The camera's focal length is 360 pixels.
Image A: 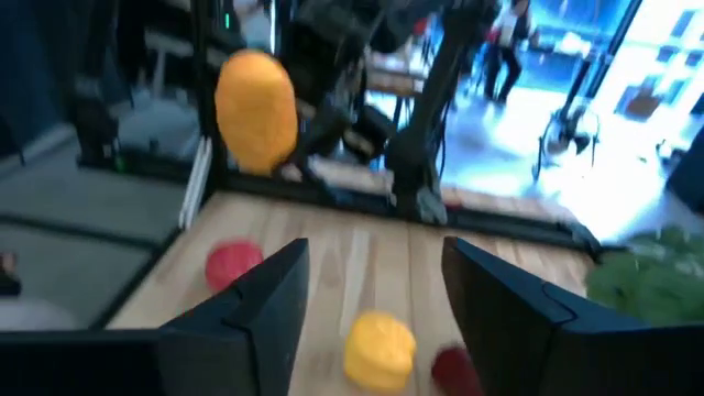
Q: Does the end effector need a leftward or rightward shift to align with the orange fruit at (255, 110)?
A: Left
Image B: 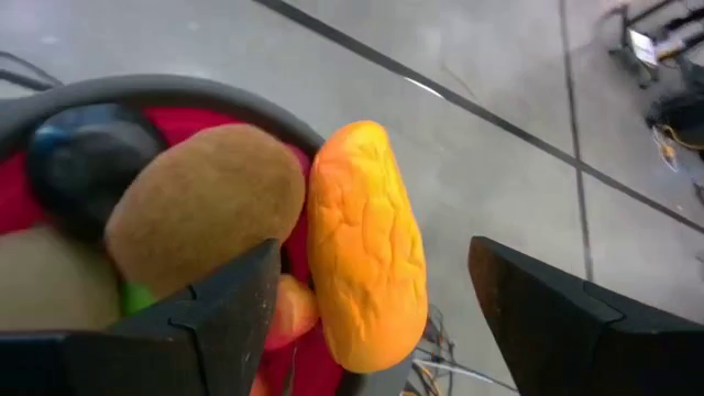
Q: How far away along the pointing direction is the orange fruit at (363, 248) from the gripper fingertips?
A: 3.5 cm
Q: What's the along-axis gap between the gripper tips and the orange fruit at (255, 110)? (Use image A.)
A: 12.4 cm
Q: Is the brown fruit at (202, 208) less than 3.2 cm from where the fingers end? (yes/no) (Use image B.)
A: No
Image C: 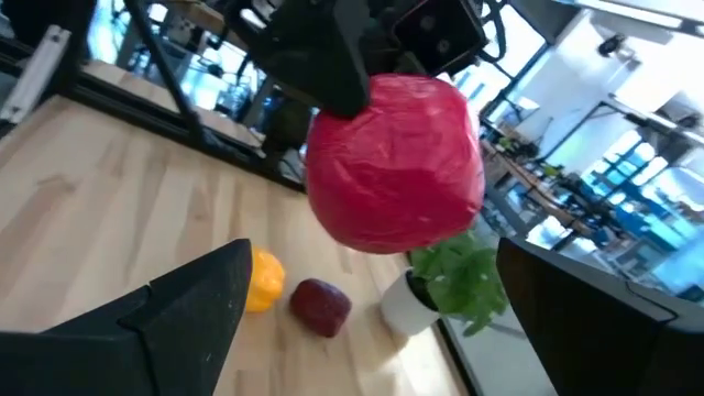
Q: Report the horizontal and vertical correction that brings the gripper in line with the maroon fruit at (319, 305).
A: Left: 5.3 cm / down: 25.2 cm
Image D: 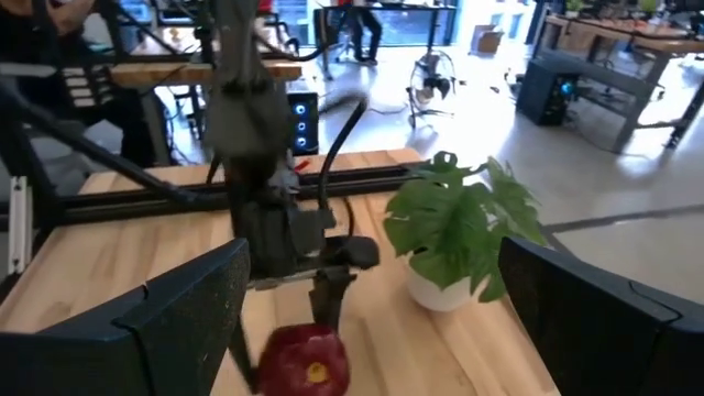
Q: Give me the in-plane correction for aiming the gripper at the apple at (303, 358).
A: Left: 4.4 cm / down: 13.7 cm
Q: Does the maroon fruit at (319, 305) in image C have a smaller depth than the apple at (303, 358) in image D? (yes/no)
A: No
